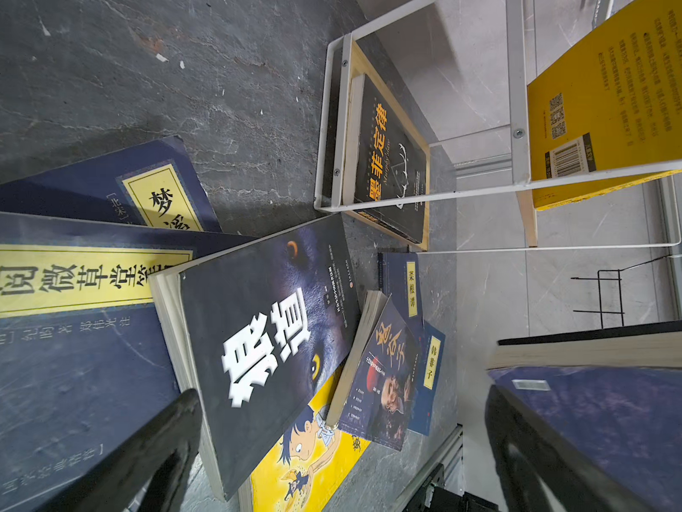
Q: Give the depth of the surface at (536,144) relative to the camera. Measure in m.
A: 0.26
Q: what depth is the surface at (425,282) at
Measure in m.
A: 0.63
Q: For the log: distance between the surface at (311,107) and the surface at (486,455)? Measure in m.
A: 0.94
